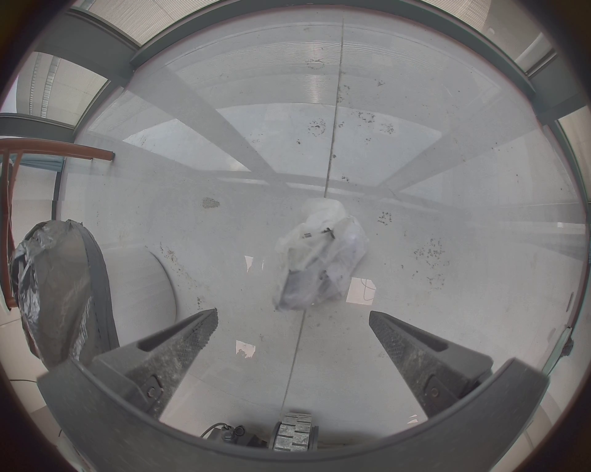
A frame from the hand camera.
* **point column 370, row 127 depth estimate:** 0.131 metres
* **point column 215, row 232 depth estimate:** 0.180 metres
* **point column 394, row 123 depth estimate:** 0.124 metres
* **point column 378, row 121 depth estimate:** 0.128 metres
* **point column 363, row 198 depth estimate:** 0.146 metres
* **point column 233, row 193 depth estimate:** 0.170 metres
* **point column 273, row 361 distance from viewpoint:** 0.183 metres
